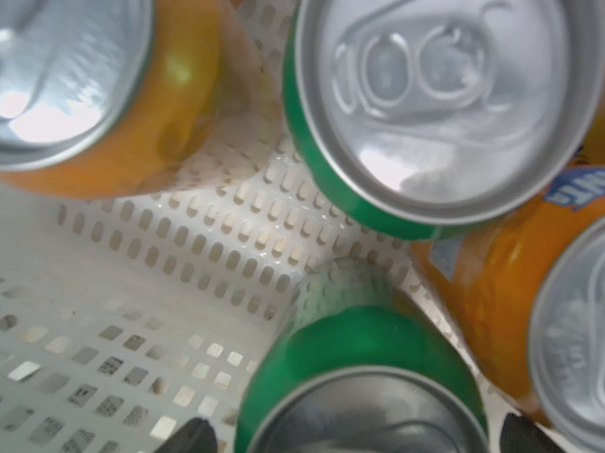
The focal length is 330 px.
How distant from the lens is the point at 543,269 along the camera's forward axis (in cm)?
5.9

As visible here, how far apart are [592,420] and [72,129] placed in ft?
0.38

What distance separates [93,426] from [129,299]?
0.217 ft

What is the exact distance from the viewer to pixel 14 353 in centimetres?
14.3

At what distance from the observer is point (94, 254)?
7.67 inches

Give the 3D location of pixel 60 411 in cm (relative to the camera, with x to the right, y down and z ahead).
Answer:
(-8.1, 5.9, 13.1)

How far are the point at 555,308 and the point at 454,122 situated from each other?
40 millimetres

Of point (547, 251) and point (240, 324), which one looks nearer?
point (547, 251)

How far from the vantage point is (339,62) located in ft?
0.20

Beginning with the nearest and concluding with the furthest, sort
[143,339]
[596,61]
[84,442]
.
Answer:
[596,61] → [84,442] → [143,339]

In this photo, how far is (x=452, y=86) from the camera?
0.06 metres

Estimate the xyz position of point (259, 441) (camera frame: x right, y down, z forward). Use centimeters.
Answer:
(-0.8, 4.1, 7.1)

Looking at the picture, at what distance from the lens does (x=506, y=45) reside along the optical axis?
56mm

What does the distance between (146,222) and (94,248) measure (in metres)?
0.03

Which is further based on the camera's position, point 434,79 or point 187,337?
point 187,337

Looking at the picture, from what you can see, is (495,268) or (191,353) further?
(191,353)

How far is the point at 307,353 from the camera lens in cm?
7.8

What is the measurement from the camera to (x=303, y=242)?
182 mm

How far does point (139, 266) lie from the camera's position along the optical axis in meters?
0.19

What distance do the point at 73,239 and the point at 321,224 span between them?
0.13 m

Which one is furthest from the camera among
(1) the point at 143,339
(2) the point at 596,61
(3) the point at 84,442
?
(1) the point at 143,339

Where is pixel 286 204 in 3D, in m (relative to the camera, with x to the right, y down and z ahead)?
(-0.007, -0.011, 0.180)
